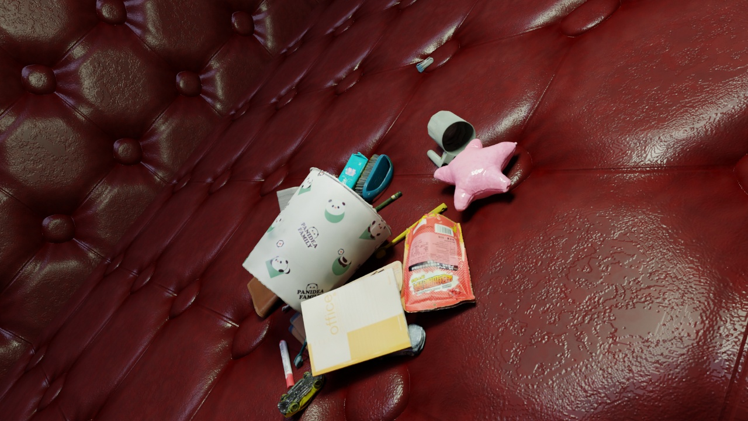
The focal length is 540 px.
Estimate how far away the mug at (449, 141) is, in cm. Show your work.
Edges: (430, 160), (468, 122)
True size parallel to the image plane ≈ 12.5 cm
Size in pixels = sqrt((468 - 430)^2 + (160 - 122)^2) = 54 px
Depth = focal length * true size / size in pixels = 540 * 12.5 / 54 = 125.0 cm
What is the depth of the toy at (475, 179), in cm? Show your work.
Edges: (452, 185), (515, 142)
True size parallel to the image plane ≈ 15.5 cm
Size in pixels = sqrt((515 - 452)^2 + (185 - 142)^2) = 76 px
Depth = focal length * true size / size in pixels = 540 * 15.5 / 76 = 110.1 cm
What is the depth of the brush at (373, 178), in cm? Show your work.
Edges: (388, 156), (364, 199)
True size parallel to the image plane ≈ 12.6 cm
Size in pixels = sqrt((388 - 364)^2 + (199 - 156)^2) = 49 px
Depth = focal length * true size / size in pixels = 540 * 12.6 / 49 = 138.9 cm
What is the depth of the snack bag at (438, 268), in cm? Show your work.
Edges: (438, 213), (438, 309)
True size parallel to the image plane ≈ 17.7 cm
Size in pixels = 309 - 213 = 96 px
Depth = focal length * true size / size in pixels = 540 * 17.7 / 96 = 99.6 cm
